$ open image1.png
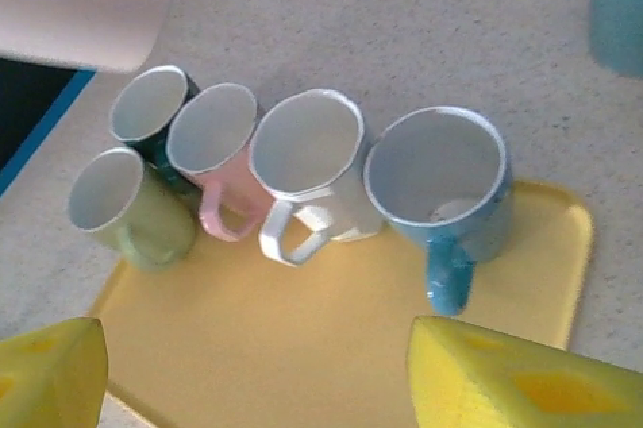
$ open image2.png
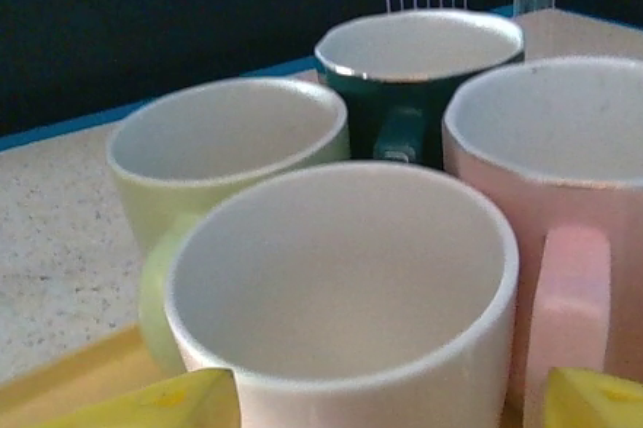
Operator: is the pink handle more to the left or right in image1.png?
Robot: Left
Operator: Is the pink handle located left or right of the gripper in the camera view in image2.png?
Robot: Right
